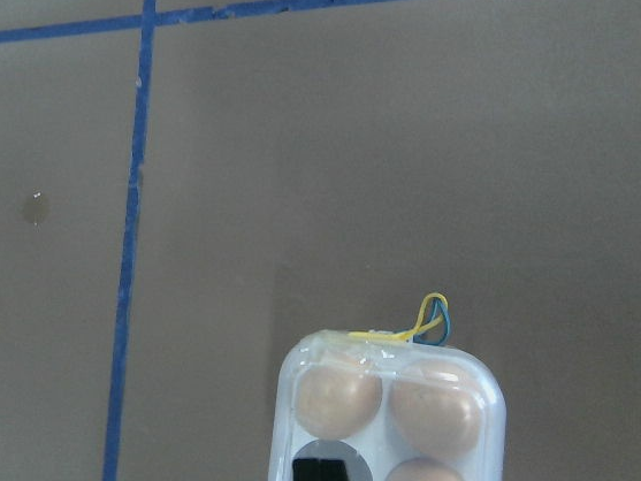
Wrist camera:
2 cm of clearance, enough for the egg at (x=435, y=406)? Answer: No
